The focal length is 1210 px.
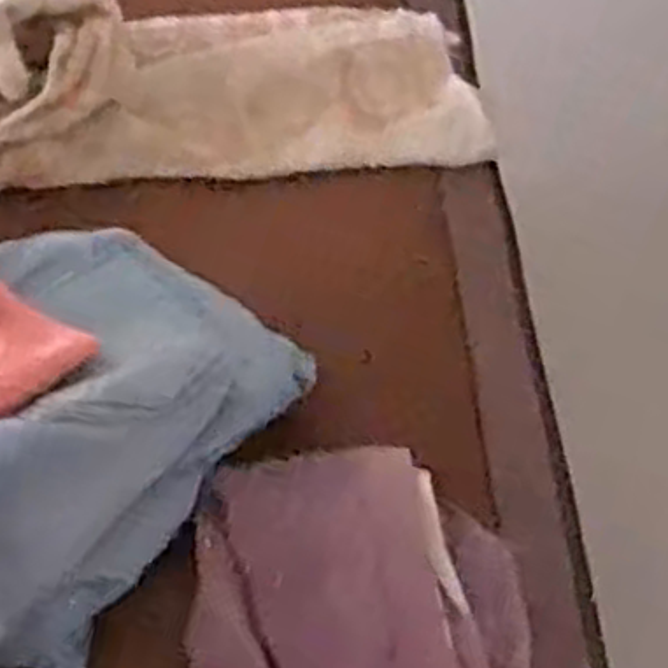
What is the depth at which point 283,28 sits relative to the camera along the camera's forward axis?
848 millimetres

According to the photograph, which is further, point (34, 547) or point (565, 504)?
point (565, 504)

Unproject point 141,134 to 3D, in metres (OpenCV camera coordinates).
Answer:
(-0.122, -0.126, 0.780)

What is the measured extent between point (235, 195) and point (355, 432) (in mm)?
178

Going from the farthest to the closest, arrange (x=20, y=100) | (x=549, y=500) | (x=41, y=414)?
(x=20, y=100), (x=549, y=500), (x=41, y=414)

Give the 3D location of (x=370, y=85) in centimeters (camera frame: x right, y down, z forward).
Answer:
(2.5, -16.6, 81.7)

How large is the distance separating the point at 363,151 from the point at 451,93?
72 mm

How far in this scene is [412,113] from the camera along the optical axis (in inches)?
31.73

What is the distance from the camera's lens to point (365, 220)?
774 mm

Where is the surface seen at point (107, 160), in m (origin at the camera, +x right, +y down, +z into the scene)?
(-0.140, -0.107, 0.765)

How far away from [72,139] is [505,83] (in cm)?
153.5

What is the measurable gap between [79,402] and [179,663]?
148 mm

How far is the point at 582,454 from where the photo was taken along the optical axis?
2.07 m

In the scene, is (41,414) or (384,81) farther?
(384,81)

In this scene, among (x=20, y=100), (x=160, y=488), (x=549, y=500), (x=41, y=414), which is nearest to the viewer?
(x=41, y=414)

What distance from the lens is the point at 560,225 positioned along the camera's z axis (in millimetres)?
2165

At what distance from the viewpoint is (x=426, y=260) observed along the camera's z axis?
2.486 feet

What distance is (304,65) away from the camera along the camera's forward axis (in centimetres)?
82.7

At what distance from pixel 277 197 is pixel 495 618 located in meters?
0.31

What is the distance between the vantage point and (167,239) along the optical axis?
75.4 cm

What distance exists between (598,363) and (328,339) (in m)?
1.40

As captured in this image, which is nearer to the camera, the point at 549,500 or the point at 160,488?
the point at 160,488

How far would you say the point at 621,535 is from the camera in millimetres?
2109
